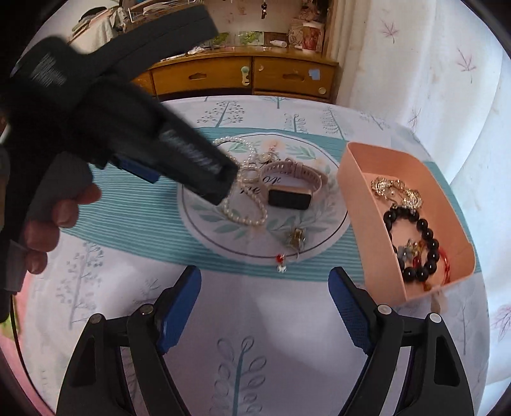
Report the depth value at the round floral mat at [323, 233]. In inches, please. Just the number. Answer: 7.2
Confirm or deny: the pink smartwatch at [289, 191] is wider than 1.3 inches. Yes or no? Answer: yes
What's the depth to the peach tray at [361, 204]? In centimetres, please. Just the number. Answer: 17.0
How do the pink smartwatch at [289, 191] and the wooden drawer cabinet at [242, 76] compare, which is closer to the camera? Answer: pink smartwatch
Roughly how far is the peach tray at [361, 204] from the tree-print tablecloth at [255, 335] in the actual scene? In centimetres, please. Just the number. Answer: 14.6
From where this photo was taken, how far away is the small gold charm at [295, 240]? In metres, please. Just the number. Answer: 0.177
